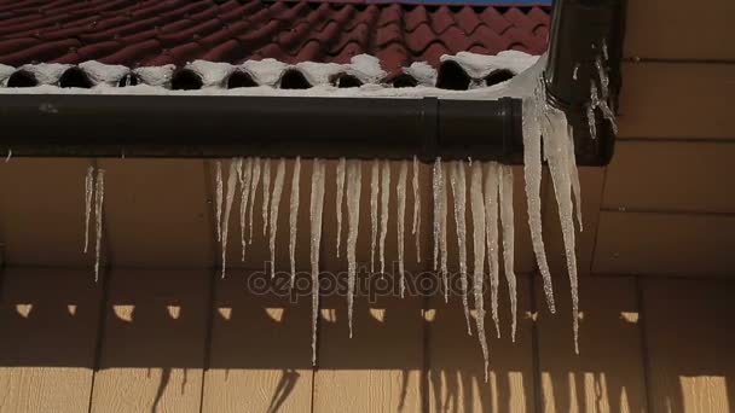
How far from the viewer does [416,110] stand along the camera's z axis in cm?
251

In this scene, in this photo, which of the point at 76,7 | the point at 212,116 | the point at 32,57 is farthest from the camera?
the point at 76,7

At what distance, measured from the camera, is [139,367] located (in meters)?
3.12

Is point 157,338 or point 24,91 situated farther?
point 157,338

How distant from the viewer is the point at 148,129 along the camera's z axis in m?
2.54

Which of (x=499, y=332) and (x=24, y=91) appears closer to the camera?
(x=24, y=91)

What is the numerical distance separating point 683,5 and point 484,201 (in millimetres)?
711

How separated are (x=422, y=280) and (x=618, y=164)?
75cm

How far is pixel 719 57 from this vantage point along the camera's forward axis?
2.41 meters

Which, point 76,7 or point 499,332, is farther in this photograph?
point 76,7

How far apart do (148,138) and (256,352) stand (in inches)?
33.8

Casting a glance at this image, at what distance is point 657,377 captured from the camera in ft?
10.1

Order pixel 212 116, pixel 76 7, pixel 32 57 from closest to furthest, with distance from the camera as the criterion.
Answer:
1. pixel 212 116
2. pixel 32 57
3. pixel 76 7

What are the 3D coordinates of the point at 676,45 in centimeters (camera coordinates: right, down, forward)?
(68, -36, 238)

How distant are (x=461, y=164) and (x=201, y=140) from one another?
0.63 metres

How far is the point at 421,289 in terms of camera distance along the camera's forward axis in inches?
128

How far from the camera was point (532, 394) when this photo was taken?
3.06 metres

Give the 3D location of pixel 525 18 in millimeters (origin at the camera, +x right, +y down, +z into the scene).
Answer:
(714, -850, 4879)

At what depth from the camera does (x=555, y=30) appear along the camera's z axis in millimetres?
2322

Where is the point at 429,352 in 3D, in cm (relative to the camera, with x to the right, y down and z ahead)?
(18, 42, 314)

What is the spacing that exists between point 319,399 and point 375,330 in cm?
27

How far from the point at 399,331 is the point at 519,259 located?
1.36ft

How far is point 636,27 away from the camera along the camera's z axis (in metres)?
2.34
